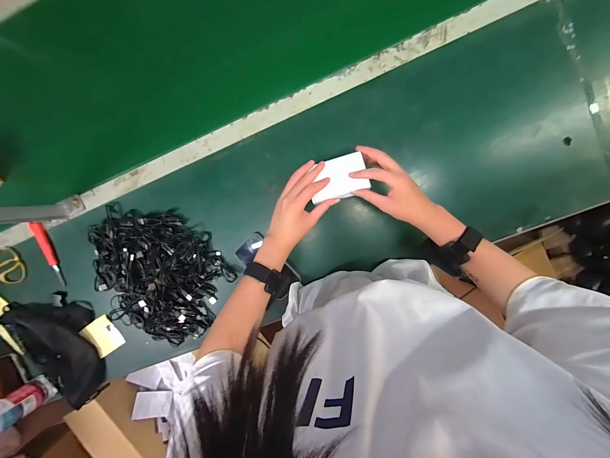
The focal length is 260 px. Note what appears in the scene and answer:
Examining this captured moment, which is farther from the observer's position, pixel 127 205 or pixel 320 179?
pixel 127 205

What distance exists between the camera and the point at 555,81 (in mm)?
481

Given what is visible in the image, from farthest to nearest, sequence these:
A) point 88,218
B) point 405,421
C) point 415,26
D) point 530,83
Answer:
point 415,26 > point 88,218 > point 530,83 > point 405,421

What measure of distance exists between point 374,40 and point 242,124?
0.484 metres

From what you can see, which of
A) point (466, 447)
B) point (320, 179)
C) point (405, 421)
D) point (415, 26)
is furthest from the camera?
point (415, 26)

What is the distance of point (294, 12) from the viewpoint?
0.666 metres

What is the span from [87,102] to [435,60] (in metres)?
0.818

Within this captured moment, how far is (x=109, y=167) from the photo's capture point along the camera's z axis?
2.419 feet

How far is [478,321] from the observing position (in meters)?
0.290

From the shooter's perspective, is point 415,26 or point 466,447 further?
point 415,26

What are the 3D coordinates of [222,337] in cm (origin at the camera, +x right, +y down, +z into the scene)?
(-11.1, 14.6, 34.8)

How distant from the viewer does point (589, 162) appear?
1.615 feet

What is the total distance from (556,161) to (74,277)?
1.088m

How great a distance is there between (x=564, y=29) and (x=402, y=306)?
595 millimetres

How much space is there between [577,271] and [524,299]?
3.859 feet

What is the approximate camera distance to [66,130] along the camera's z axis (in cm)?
65.9

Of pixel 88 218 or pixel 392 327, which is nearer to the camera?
pixel 392 327

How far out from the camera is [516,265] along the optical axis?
1.125 ft

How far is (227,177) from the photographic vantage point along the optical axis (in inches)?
21.59

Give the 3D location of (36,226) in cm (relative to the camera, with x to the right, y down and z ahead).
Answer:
(-63.3, -0.7, 60.7)

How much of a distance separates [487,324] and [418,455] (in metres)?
0.166

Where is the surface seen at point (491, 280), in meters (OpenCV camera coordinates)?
(0.254, 0.070, 0.351)

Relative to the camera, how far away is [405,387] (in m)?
0.239
